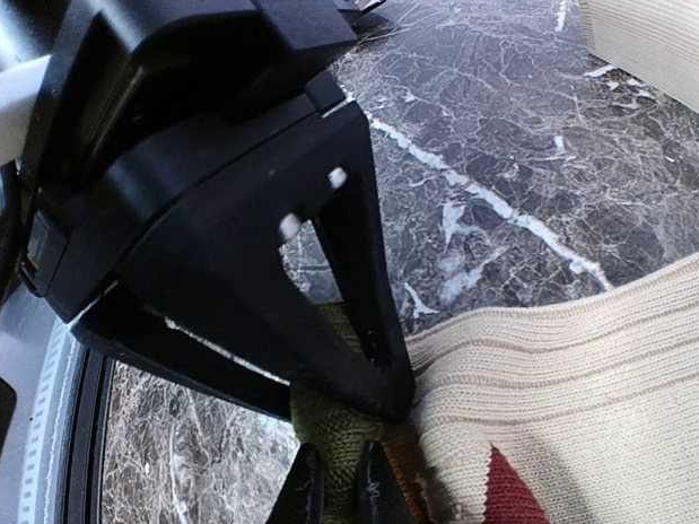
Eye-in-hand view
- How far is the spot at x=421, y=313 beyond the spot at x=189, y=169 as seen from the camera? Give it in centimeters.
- 8.0 cm
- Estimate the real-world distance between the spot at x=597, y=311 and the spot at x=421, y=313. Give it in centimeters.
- 5.6 cm
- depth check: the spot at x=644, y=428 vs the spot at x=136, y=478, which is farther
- the spot at x=136, y=478
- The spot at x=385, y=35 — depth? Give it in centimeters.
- 27.1 cm
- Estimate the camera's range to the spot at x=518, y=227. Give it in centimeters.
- 12.5 cm
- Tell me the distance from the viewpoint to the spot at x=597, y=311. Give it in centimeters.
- 9.3 cm
